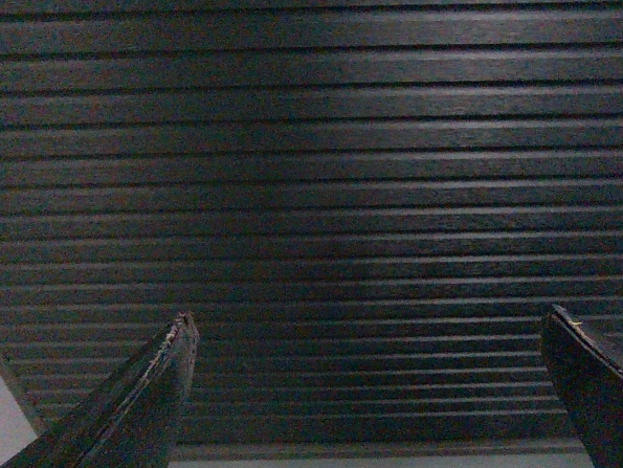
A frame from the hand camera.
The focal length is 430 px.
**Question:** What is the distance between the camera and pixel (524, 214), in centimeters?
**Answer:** About 31.5 cm.

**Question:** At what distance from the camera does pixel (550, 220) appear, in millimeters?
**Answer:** About 316 mm.

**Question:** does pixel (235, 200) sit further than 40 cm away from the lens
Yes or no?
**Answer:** No.

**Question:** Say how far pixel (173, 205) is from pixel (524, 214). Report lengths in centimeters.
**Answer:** About 26.4 cm.

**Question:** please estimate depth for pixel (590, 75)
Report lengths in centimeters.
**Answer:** About 26.4 cm.

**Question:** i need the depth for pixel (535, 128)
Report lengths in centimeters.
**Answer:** About 28.4 cm.

